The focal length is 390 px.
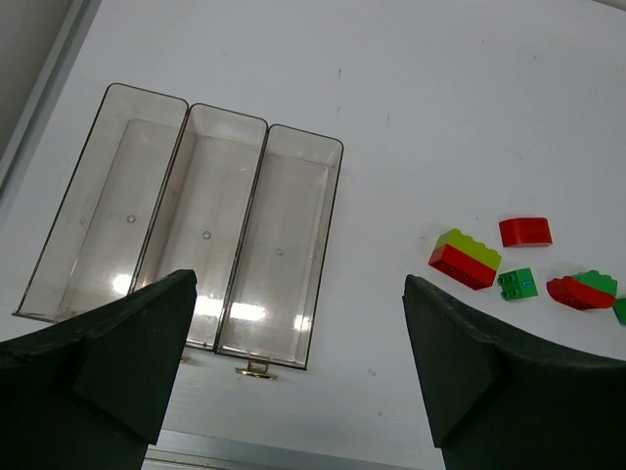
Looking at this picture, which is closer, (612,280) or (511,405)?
(511,405)

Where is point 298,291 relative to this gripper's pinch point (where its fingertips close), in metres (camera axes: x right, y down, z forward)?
(-0.009, 0.038, 0.254)

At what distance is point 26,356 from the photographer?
0.217 feet

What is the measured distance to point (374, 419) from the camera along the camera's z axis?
0.383m

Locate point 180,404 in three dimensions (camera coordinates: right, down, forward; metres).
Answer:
(-0.124, 0.156, 0.357)

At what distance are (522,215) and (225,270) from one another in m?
0.364

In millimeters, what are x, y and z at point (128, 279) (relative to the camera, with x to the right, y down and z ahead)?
(-182, 40, 378)

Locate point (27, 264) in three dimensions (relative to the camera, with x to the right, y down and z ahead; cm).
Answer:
(-27.5, 2.5, 36.6)

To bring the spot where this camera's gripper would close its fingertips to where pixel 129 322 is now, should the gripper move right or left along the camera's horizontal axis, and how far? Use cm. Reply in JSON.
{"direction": "left", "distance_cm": 4.1}

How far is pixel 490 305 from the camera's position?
1.429 feet

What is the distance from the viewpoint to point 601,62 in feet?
1.867

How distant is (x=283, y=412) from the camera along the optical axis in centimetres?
37.1

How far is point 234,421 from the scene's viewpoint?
36.2cm

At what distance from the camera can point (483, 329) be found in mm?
90

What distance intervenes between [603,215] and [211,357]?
512 mm

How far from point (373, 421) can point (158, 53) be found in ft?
1.551

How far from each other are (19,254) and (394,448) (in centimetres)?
41.4

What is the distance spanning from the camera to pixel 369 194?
44.6 cm

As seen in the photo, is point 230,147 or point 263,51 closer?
point 230,147

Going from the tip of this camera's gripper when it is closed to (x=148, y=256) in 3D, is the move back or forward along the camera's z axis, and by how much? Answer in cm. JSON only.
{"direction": "forward", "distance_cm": 21.4}

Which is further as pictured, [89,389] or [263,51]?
[263,51]

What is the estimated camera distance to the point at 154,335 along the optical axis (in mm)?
112

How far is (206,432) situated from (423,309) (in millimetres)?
312

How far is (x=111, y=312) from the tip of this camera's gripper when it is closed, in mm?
69

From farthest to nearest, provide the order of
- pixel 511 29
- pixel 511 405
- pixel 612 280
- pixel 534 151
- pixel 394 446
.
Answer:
pixel 511 29 > pixel 534 151 > pixel 612 280 > pixel 394 446 > pixel 511 405

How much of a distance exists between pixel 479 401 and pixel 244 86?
44.7cm

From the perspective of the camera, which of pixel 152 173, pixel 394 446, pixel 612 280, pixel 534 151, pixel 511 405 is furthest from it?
pixel 534 151
